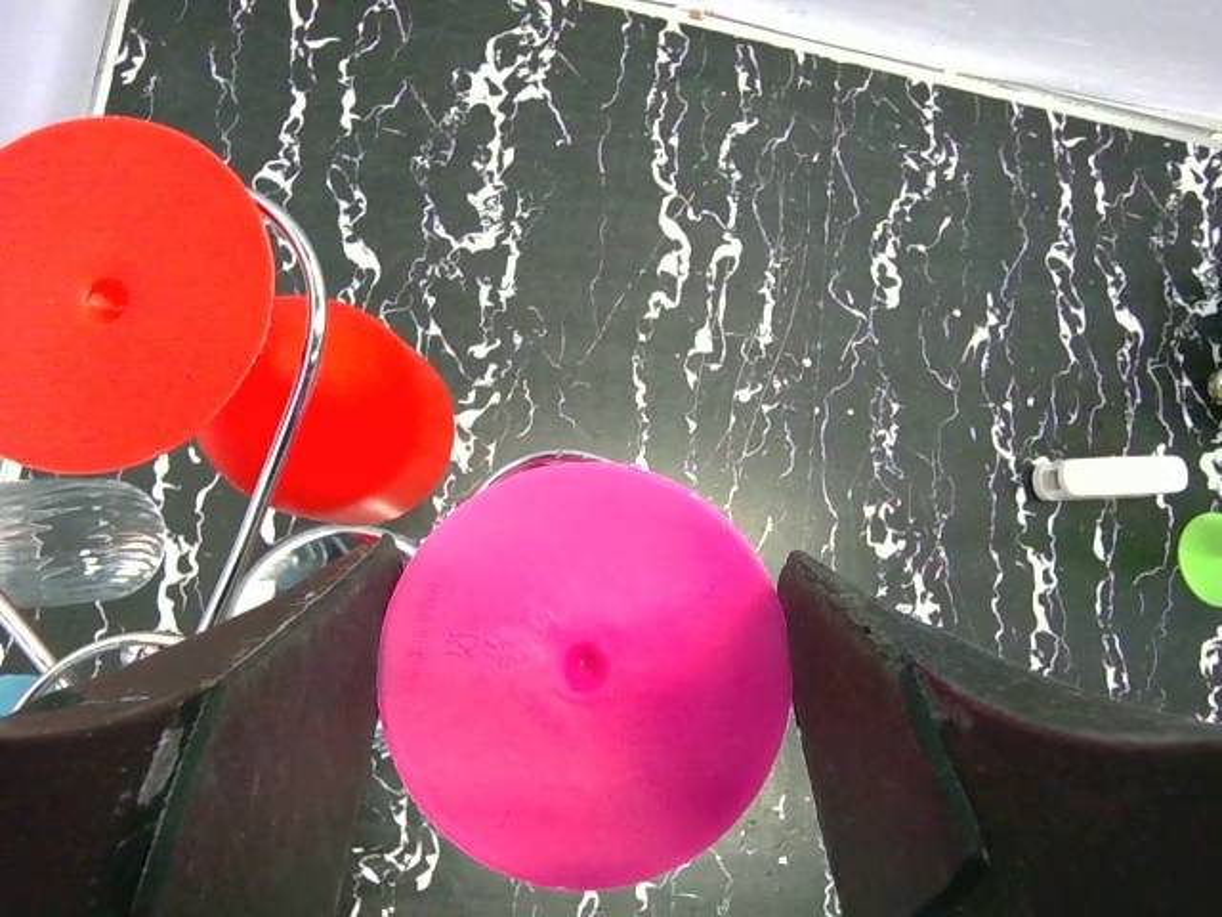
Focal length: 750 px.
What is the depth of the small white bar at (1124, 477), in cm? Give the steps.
Real size ≈ 11.0 cm
Edge pixels: (1031, 480), (1188, 475)
Apparent size = √((1188 − 1031)² + (480 − 475)²) = 157 px
Depth = focal length × real size / apparent size = 750 × 11.0 / 157 = 52.5 cm
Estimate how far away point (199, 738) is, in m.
0.076
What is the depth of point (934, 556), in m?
0.547
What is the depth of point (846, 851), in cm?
10.7
